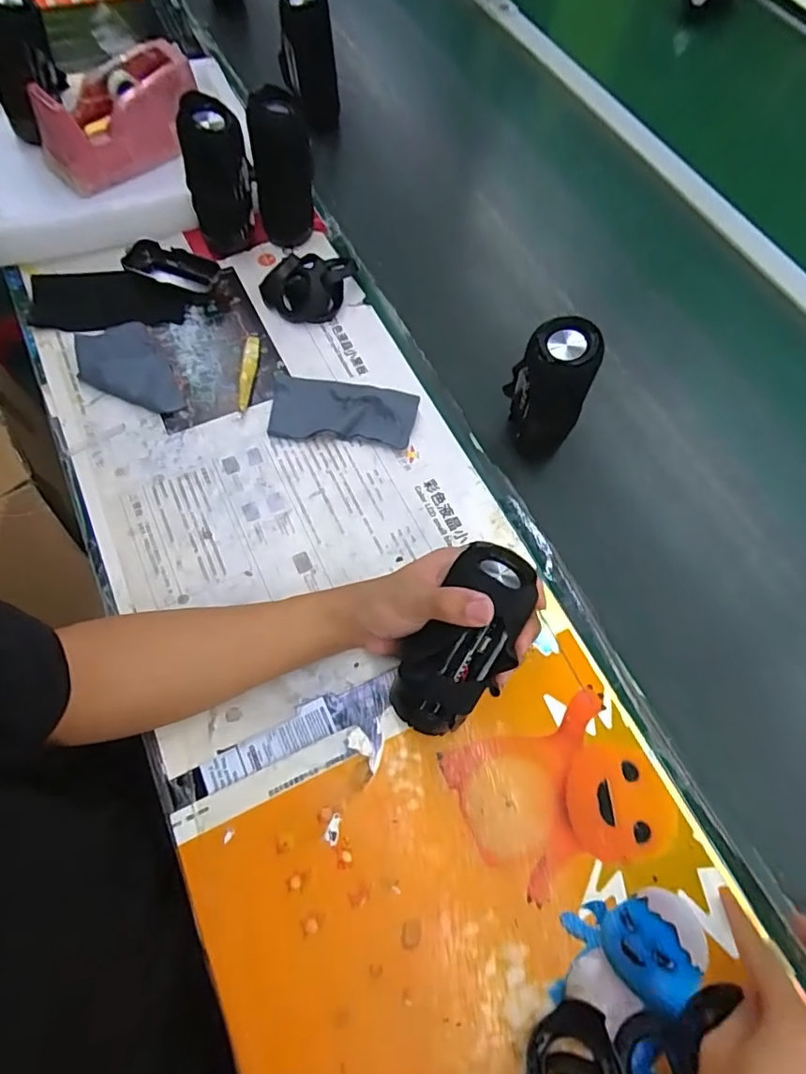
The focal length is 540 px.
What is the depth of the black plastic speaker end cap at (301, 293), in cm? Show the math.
Edge pixels: (259, 289), (344, 289)
True span across the view ≈ 10.1 cm
Apparent span = 344 - 259 = 85 px
Distance from the camera = focal length * true span / apparent span = 540 * 10.1 / 85 = 64.2 cm
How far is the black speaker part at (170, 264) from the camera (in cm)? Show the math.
Edge pixels: (126, 252), (219, 280)
True span across the view ≈ 11.6 cm
Apparent span = sqrt((219 - 126)^2 + (280 - 252)^2) = 97 px
Distance from the camera = focal length * true span / apparent span = 540 * 11.6 / 97 = 64.6 cm
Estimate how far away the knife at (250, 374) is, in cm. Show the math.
Edge pixels: (253, 335), (243, 413)
True span across the view ≈ 8.8 cm
Apparent span = sqrt((253 - 243)^2 + (413 - 335)^2) = 79 px
Distance from the camera = focal length * true span / apparent span = 540 * 8.8 / 79 = 60.2 cm
